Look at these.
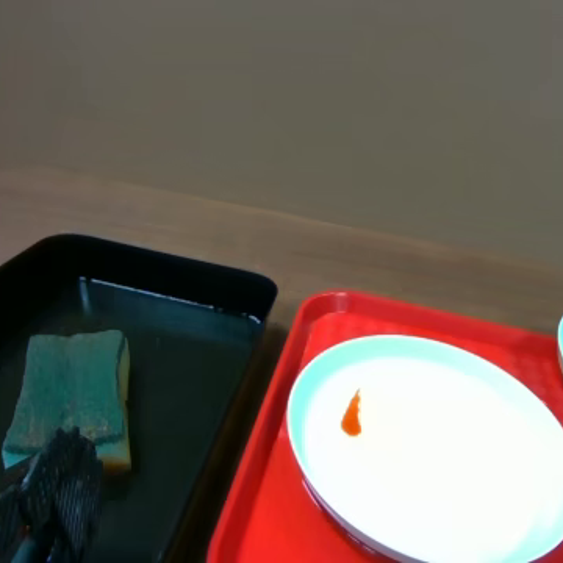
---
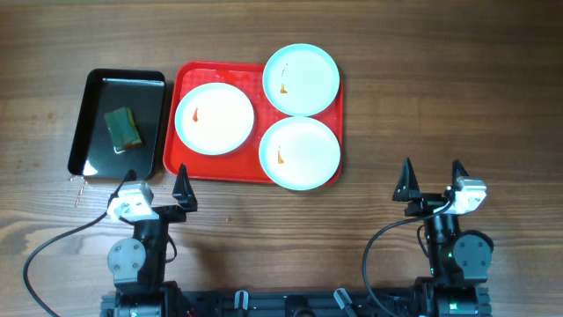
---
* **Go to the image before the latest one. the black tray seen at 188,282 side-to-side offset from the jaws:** 5 in left
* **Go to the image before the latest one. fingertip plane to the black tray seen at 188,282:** 11 in
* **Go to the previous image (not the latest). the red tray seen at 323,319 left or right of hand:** Left
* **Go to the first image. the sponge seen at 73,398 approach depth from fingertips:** 6 in
